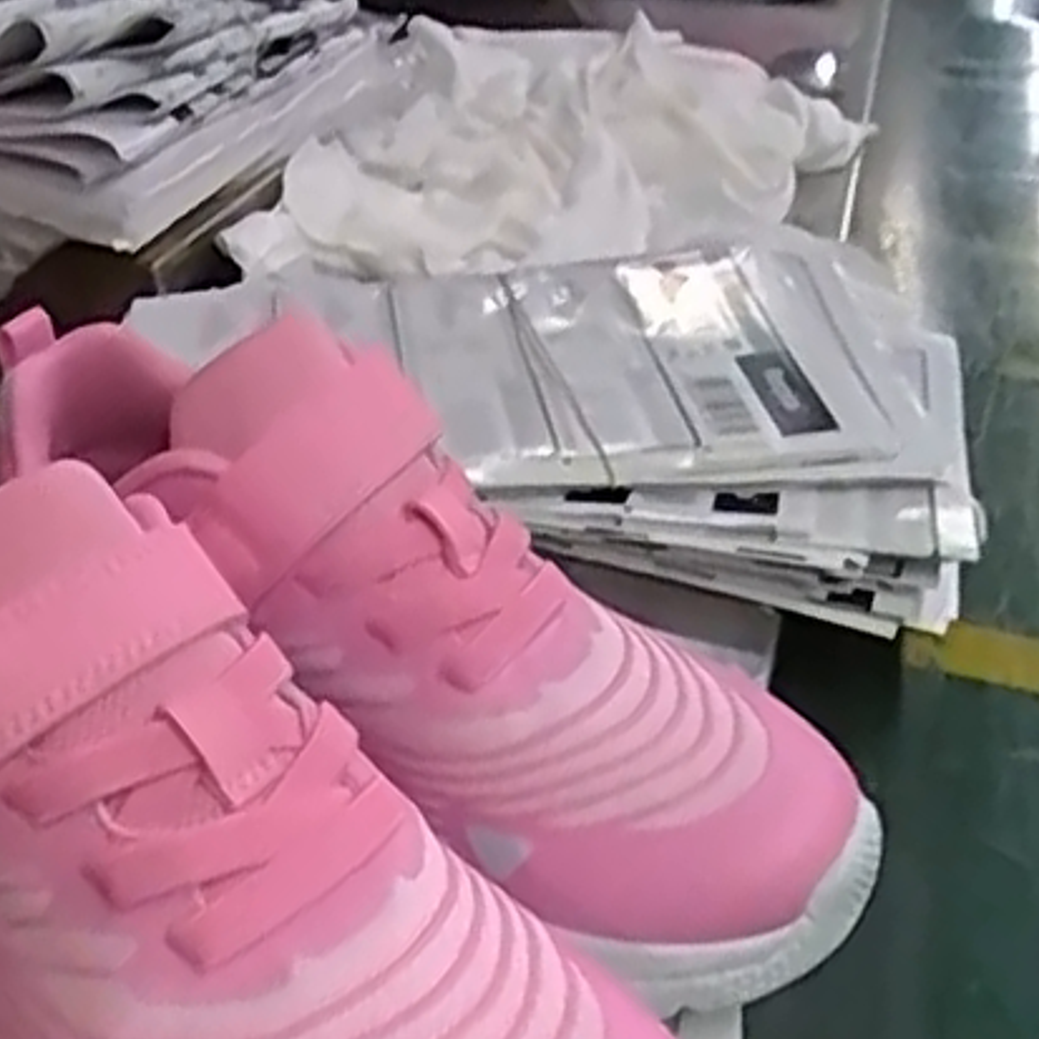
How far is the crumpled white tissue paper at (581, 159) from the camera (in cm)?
73.5
